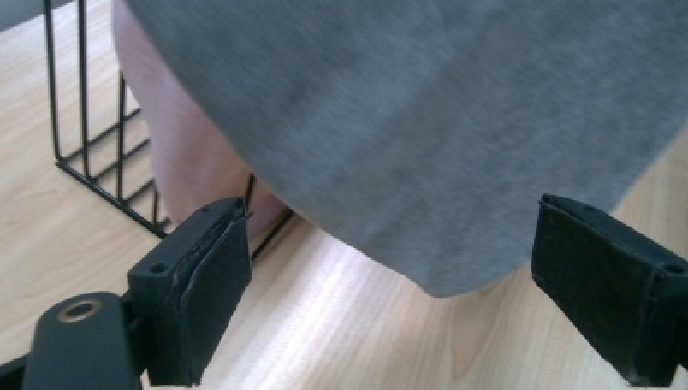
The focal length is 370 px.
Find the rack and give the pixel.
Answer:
[83, 118]

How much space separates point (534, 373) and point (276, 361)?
5.87 inches

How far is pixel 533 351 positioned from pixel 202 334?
0.214 m

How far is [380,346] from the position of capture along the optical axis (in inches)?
8.46

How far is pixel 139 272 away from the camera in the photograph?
0.210 ft

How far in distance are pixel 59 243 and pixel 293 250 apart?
14.6 cm

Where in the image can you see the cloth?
[433,118]

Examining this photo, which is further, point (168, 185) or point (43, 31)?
point (43, 31)

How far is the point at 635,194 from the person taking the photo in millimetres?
299

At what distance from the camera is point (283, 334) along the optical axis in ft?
0.703

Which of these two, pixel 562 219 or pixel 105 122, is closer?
pixel 562 219

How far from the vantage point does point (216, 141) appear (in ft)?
0.505

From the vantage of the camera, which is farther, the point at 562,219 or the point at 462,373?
the point at 462,373

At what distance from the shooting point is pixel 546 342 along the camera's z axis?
0.732 feet

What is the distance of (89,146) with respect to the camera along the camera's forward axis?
27.6 cm

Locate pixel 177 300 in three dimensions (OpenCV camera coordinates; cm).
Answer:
(-2.9, 1.8, 6.5)

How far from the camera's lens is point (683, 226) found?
0.939 feet

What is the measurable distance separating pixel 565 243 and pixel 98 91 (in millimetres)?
357

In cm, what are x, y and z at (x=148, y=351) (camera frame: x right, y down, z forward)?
(-3.4, 2.7, 6.5)
